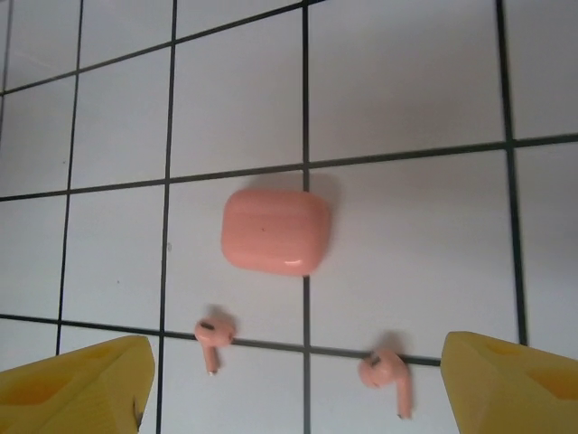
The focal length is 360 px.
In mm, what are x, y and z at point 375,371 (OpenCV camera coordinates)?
(41, 72, 170)

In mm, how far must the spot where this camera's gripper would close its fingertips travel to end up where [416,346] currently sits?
99

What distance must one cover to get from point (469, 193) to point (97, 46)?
0.962 feet

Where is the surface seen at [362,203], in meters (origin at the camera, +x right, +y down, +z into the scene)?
(0.039, -0.009, 0.186)

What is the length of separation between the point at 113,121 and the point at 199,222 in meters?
0.12

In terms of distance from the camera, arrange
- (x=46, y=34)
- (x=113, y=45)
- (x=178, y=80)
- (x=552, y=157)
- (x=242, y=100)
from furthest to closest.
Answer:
(x=46, y=34)
(x=113, y=45)
(x=178, y=80)
(x=242, y=100)
(x=552, y=157)

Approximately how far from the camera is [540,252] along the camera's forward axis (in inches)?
6.04

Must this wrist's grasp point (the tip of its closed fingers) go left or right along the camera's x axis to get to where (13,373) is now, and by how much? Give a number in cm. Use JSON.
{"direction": "left", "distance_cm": 5.7}

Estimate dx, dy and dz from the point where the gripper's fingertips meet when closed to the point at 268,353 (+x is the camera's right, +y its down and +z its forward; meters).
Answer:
(-0.013, 0.040, 0.105)

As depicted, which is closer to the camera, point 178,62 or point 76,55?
point 178,62

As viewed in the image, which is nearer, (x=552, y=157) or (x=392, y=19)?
(x=552, y=157)

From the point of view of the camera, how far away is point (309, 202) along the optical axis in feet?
0.60

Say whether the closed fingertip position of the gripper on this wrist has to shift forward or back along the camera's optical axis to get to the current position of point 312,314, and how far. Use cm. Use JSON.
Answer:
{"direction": "forward", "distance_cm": 9.8}

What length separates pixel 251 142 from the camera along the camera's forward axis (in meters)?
0.22

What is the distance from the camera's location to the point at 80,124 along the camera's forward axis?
0.28 metres

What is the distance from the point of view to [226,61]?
0.23 meters

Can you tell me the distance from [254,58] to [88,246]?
7.11 inches

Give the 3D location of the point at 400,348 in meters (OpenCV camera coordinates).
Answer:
(0.054, 0.062, 0.172)

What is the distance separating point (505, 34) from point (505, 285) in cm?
11.8

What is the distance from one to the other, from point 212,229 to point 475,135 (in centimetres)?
15.3

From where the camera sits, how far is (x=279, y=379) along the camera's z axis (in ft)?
0.64

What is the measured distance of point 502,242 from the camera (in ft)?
0.52

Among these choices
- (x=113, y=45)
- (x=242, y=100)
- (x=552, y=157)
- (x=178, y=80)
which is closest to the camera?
(x=552, y=157)

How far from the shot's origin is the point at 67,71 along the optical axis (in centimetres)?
29.5

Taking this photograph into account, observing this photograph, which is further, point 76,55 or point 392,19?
point 76,55

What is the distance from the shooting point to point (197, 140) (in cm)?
23.3

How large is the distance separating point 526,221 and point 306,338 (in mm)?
120
